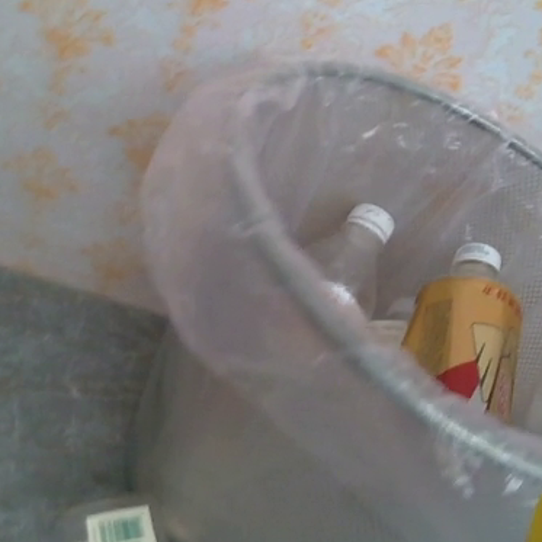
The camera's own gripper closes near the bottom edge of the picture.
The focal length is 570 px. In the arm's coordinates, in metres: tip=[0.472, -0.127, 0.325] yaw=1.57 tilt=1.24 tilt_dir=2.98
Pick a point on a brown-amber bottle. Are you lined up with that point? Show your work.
Brown-amber bottle: at (474, 337)
Going straight down, the gripper lands: below the picture
Offset right in the picture ≈ 0.181 m
Offset up in the picture ≈ 0.166 m
Picture right, in the arm's axes = (cos(yaw), sin(yaw)) = (cos(1.57), sin(1.57)) = (0.001, 1.000)
Picture up, in the arm's axes = (-sin(yaw), cos(yaw)) = (-1.000, 0.001)
Move = offset right × picture right + offset up × picture up = 0.181 × (0.001, 1.000) + 0.166 × (-1.000, 0.001) = (-0.166, 0.181) m
Goal = tip + move = (0.472, -0.127) + (-0.166, 0.181) = (0.306, 0.054) m
Length of the move = √((-0.166)² + 0.181²) = 0.246 m
Lined up (within 0.02 m)? 0.246 ≥ 0.02, so no
